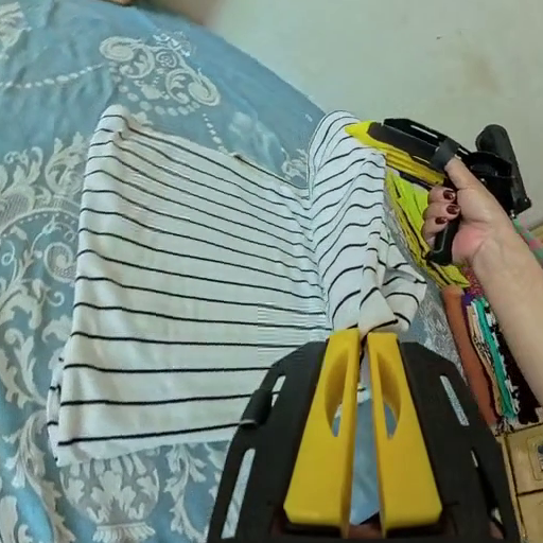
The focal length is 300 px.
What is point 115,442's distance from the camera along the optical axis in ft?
0.932

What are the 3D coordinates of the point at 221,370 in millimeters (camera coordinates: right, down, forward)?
(-79, 140, 428)

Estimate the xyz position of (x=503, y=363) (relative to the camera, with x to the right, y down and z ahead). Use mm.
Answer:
(997, 365, 978)

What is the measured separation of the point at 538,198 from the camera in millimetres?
1864

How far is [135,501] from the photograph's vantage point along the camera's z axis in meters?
0.259

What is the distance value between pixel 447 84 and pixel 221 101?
1.181 metres

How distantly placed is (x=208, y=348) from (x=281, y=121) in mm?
879

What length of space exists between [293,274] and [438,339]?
774mm

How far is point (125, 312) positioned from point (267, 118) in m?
0.823

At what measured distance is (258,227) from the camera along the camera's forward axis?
64.1cm

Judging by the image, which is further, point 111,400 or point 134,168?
point 134,168

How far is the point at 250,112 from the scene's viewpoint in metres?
0.915

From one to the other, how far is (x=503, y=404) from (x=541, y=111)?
179.5 cm

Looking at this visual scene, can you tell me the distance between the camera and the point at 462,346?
1124 mm

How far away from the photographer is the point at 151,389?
35.2cm

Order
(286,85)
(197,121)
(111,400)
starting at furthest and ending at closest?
(286,85) → (197,121) → (111,400)

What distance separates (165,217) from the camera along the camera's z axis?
51.0 centimetres

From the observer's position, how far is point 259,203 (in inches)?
26.70

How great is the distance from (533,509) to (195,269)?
3097mm

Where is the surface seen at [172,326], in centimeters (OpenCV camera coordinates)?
(-14.4, 7.1, 42.2)

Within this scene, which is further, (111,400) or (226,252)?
(226,252)

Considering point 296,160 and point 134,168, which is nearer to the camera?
point 134,168

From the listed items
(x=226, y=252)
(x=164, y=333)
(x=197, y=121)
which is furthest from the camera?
(x=197, y=121)
